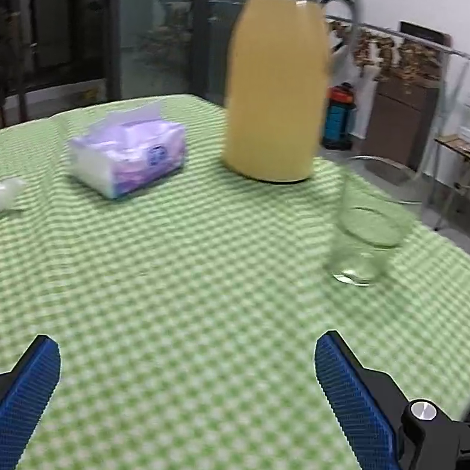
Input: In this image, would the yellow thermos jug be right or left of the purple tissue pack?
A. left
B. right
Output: B.
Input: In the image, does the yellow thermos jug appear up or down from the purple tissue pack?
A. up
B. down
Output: A.
